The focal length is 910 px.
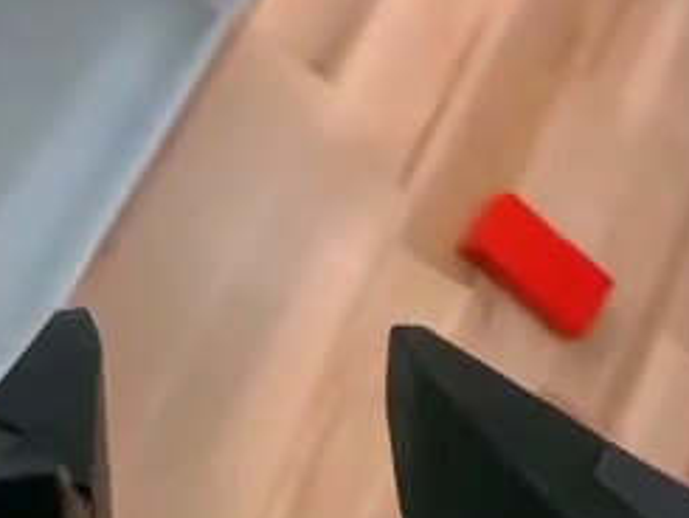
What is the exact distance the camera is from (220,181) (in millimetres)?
346

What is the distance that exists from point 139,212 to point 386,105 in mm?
114

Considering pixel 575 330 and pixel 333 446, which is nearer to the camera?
pixel 333 446

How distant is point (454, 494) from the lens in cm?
8.5

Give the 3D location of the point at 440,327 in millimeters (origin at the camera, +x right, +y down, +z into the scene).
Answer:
(37, 27, 372)

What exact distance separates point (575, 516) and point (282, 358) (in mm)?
282

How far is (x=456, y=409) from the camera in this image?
0.083 meters

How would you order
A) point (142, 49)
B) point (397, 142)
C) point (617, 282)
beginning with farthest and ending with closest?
point (617, 282), point (397, 142), point (142, 49)

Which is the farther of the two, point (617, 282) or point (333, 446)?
point (617, 282)

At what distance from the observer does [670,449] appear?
40.5cm

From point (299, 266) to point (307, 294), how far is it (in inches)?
0.44

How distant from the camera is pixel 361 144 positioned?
371mm

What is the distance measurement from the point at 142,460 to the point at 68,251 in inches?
3.05

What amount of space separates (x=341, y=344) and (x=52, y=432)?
286 mm

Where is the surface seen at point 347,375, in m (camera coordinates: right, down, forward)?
(0.000, 0.044, 0.353)

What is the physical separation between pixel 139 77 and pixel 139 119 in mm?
17

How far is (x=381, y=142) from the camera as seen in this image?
375 mm

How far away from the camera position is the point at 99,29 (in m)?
0.332

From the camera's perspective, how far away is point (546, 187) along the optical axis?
1.322ft

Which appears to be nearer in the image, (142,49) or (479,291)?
(142,49)

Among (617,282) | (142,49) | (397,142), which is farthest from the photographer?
(617,282)

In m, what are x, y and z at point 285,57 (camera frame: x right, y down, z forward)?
(-0.025, -0.081, 0.365)

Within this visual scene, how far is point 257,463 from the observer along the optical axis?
0.334 m
